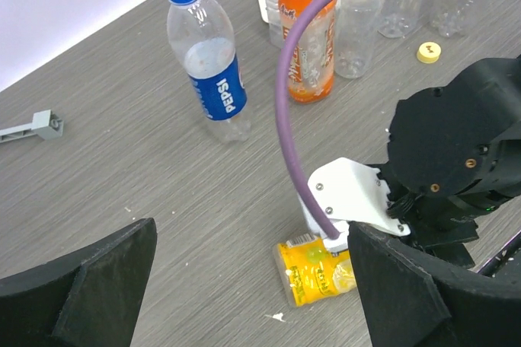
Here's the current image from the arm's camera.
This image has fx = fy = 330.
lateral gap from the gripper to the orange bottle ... Right: 2.9 in.
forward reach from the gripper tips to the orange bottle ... 11.5 in.
